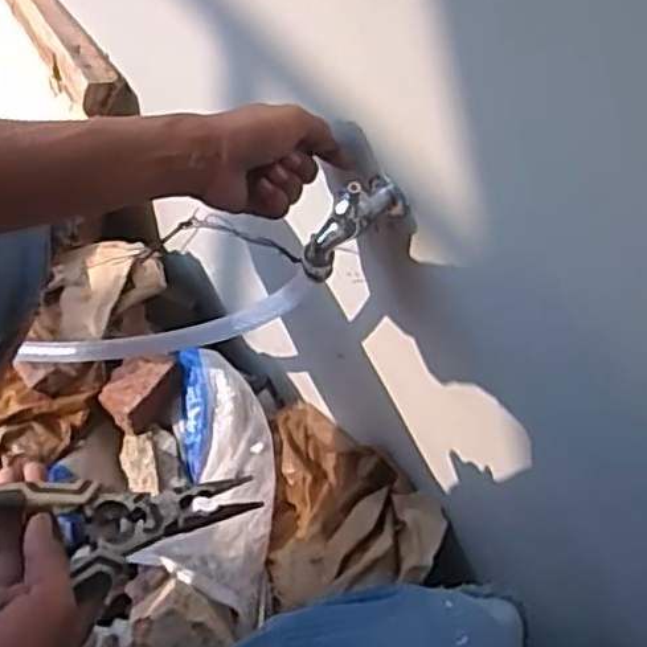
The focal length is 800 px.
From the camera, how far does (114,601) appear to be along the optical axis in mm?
868

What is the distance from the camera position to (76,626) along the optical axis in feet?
1.441

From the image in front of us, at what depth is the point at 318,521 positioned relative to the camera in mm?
890

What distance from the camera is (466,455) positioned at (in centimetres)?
72.9

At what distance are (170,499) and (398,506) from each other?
0.396m

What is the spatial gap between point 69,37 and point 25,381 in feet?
1.285

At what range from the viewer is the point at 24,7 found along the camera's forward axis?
0.867 m

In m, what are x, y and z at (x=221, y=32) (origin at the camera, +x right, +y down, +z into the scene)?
(-0.090, -0.258, 0.672)

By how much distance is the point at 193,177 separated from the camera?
0.490 meters

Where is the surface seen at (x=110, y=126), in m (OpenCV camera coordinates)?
(-0.127, -0.118, 0.453)

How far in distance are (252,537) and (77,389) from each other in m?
0.252

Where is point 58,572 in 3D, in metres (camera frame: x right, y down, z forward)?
(-0.141, 0.128, 0.430)

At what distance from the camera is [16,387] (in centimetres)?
88.6

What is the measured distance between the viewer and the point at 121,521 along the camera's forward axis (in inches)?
19.40

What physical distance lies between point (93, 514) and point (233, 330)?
0.222 m

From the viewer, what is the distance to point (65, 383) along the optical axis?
0.901 meters
